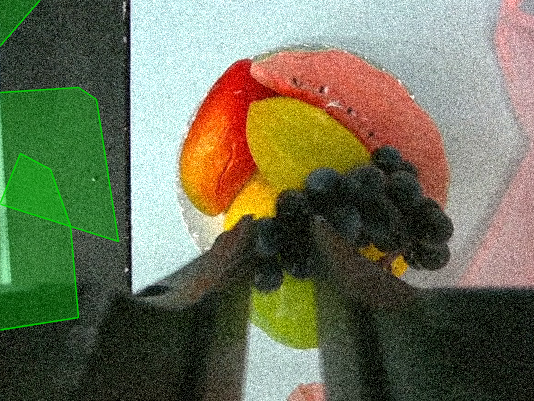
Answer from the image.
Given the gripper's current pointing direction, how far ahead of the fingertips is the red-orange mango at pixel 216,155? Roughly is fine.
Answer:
9 centimeters
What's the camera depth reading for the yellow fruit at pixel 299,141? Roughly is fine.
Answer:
21 centimeters
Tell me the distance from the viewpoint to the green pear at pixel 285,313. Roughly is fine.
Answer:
19 centimeters
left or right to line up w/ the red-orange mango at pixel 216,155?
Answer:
Left
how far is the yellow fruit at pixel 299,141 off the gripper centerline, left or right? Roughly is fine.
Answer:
1 centimeter right
